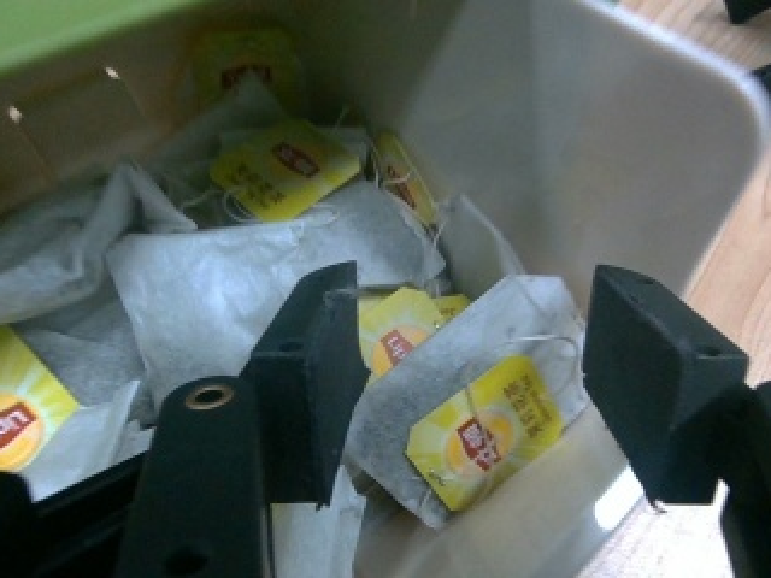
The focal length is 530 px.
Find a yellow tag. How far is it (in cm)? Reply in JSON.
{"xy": [471, 446], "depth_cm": 10.6}
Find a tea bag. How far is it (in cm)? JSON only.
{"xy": [203, 282], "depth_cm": 10.1}
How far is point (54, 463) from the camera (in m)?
0.099
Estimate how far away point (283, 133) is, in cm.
14.1
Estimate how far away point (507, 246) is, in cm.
12.8
